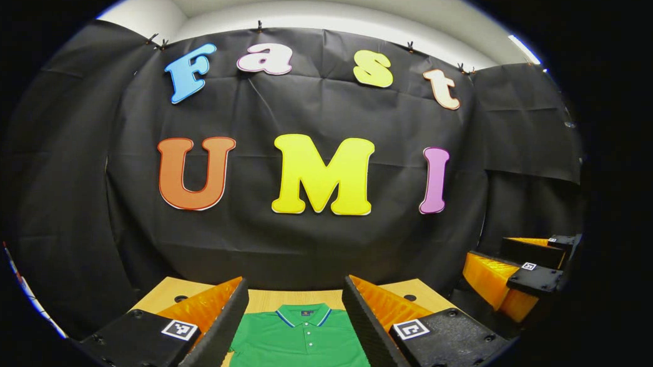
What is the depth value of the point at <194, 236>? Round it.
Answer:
0.55 m
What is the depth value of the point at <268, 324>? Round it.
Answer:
0.39 m
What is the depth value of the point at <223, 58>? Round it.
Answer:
0.63 m
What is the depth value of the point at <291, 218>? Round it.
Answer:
0.63 m
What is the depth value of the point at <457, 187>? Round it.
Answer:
0.74 m
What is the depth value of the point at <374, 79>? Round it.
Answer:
0.73 m
